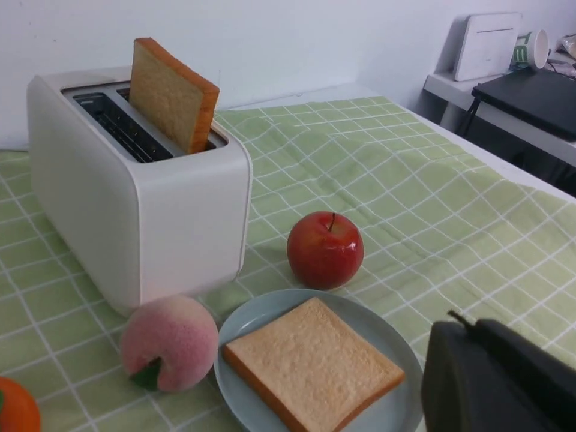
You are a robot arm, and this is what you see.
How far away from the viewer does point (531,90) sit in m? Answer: 1.236 m
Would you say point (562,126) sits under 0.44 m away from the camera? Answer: No
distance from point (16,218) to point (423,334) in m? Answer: 0.443 m
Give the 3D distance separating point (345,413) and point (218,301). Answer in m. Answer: 0.173 m
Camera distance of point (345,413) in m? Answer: 0.405 m
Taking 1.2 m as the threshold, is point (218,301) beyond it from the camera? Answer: No
